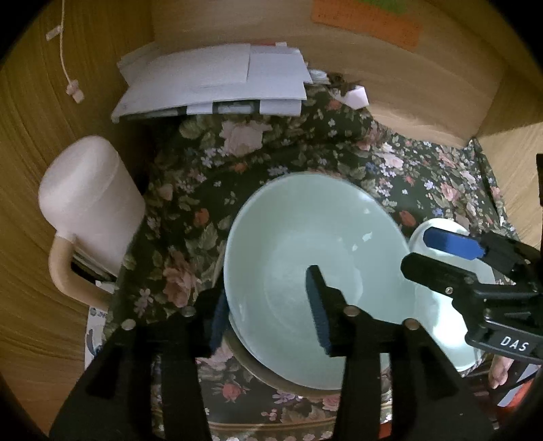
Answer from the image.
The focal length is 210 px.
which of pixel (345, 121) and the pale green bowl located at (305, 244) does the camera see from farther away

pixel (345, 121)

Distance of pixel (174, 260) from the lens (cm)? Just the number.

19.9

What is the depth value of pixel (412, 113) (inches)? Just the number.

13.6

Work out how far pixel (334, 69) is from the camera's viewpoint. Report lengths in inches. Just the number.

11.5

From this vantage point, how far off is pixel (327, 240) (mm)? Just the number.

160

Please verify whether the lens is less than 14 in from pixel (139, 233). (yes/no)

yes

